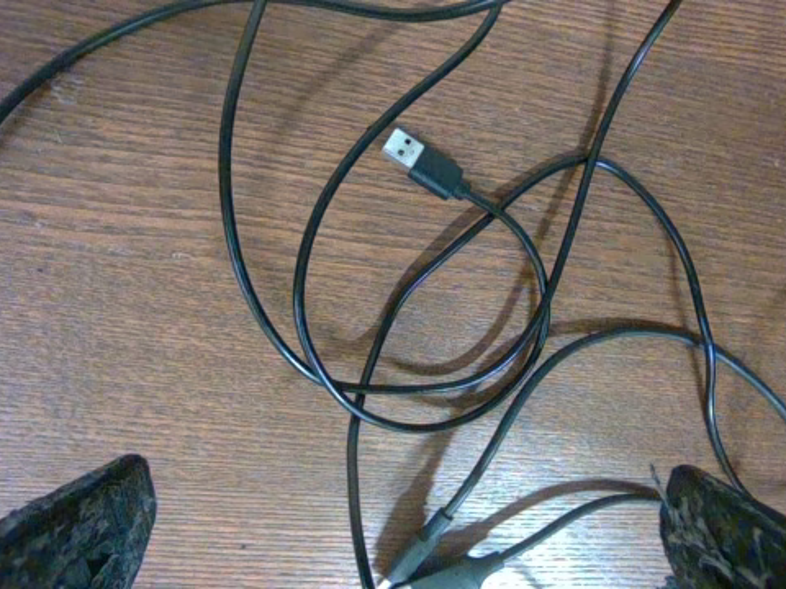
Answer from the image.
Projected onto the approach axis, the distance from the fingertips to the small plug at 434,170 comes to 4.9 inches.
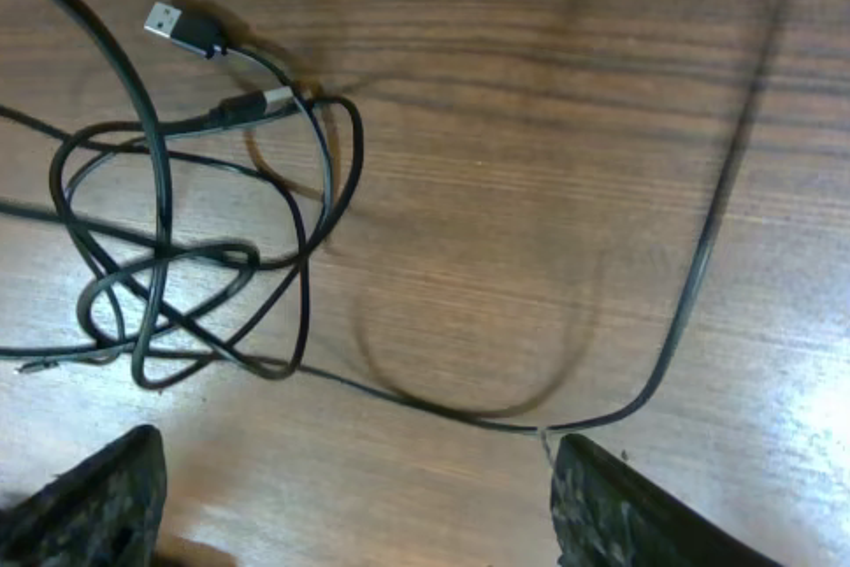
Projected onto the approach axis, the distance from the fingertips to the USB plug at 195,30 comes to 6.8 inches.
